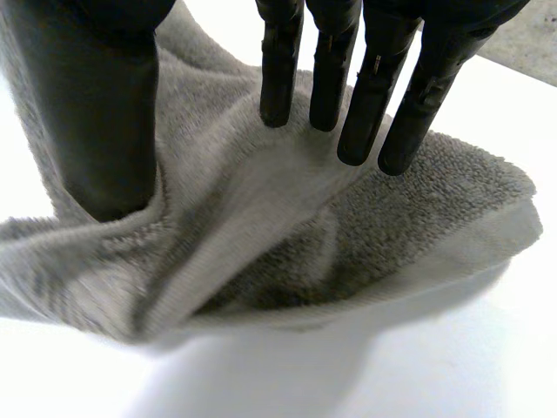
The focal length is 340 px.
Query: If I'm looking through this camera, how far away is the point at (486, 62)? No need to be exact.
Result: 21 inches, roughly.
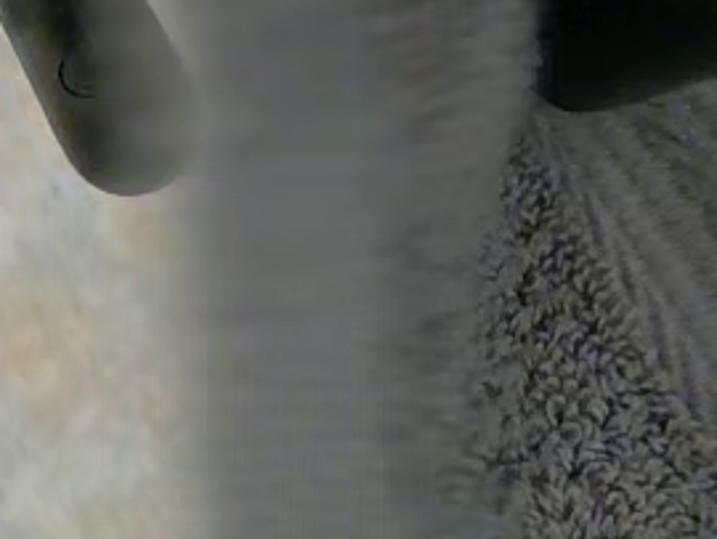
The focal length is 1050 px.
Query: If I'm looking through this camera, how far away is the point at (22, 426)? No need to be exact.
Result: 24 inches, roughly.
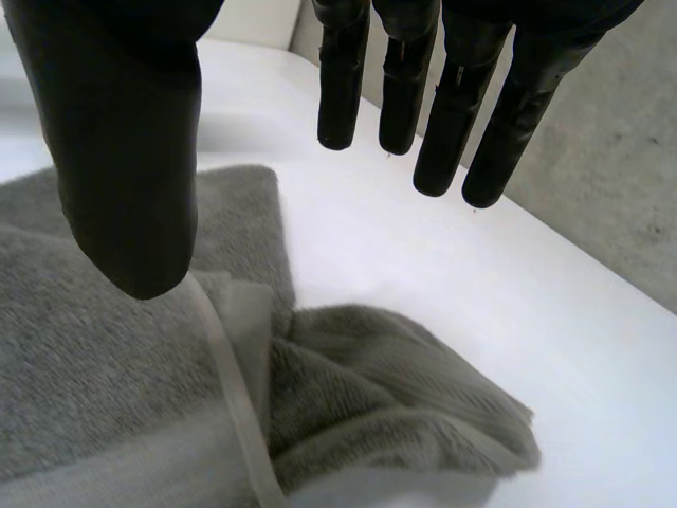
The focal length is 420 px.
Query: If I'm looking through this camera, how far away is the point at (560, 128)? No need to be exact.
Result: 24 inches, roughly.
